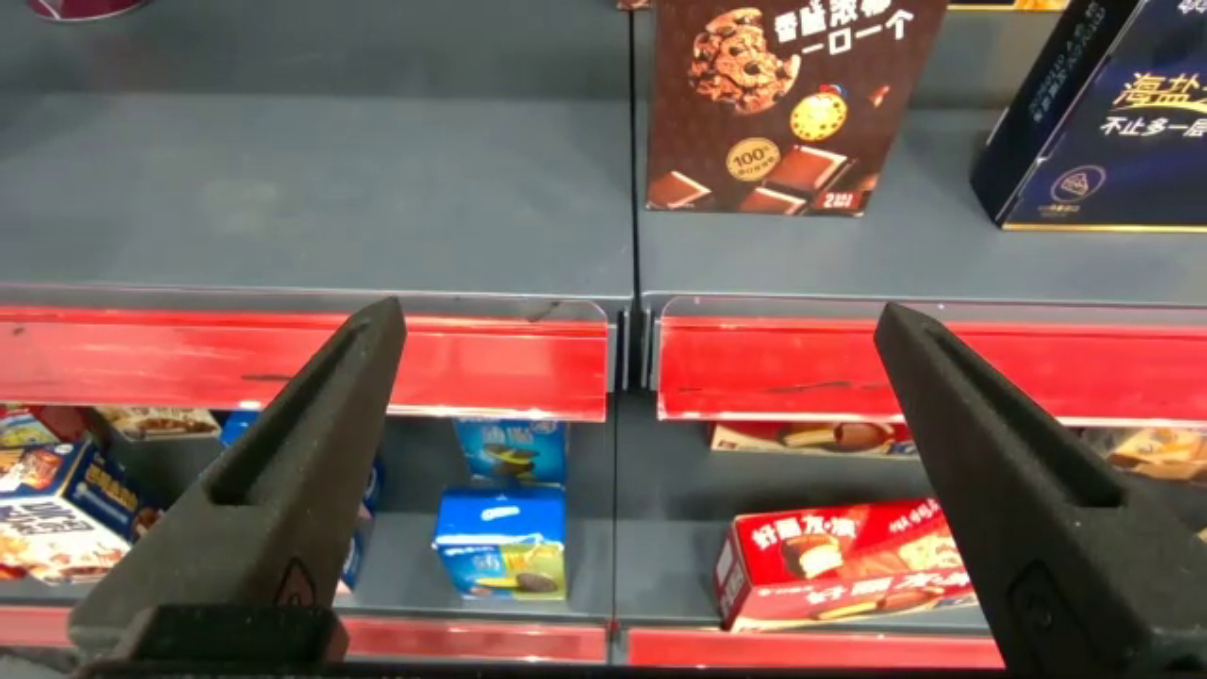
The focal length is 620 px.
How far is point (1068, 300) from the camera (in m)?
0.20
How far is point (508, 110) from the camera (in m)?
0.28
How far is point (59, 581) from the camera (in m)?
0.53
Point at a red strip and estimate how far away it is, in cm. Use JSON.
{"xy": [828, 368], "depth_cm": 20.5}
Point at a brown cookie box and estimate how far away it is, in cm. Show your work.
Location: (783, 104)
Edges: (652, 101), (905, 108)
Size in pixels = √((905 - 652)² + (108 - 101)²) = 253 px
Real size ≈ 8.0 cm
Depth = focal length · real size / size in pixels = 620 · 8.0 / 253 = 19.6 cm
